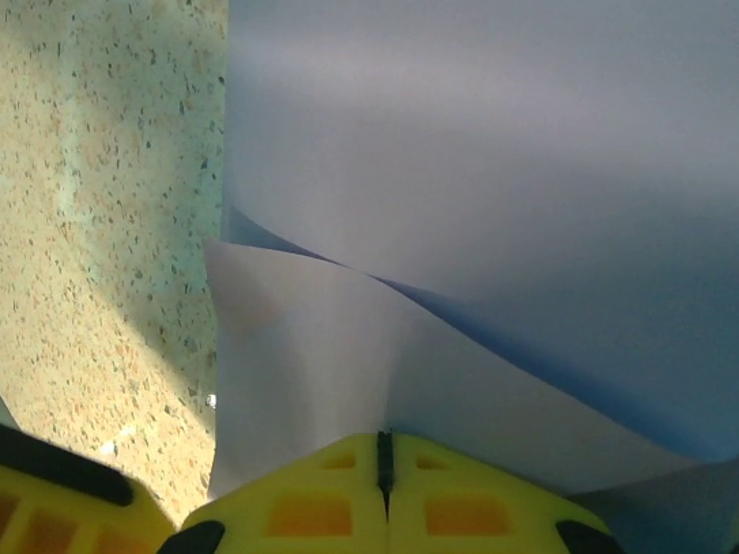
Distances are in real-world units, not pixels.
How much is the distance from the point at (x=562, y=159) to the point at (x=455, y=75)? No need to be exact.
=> approximately 0.02 m
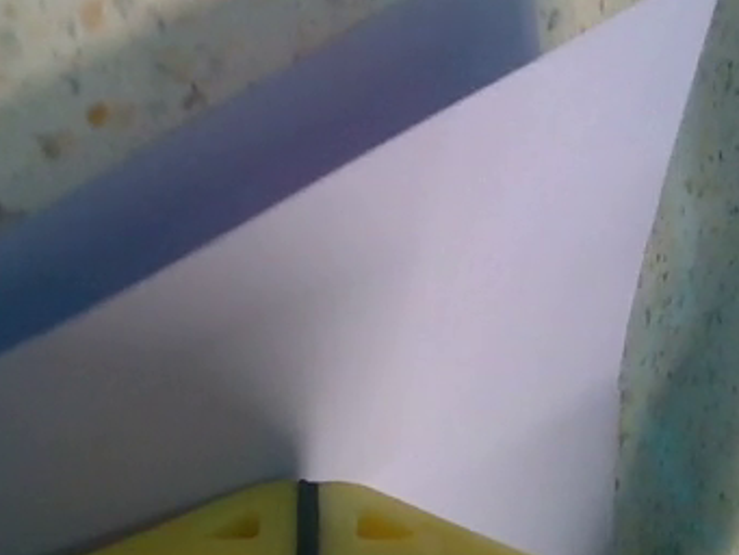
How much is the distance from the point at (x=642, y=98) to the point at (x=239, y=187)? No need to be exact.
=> approximately 0.08 m
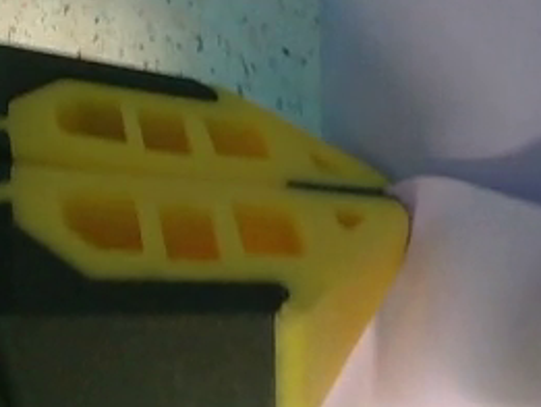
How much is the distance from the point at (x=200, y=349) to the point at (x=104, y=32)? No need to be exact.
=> approximately 0.13 m
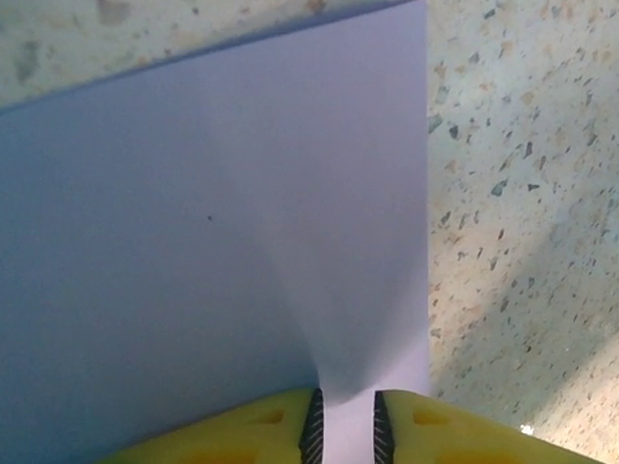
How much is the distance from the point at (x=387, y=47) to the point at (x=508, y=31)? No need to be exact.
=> approximately 0.03 m
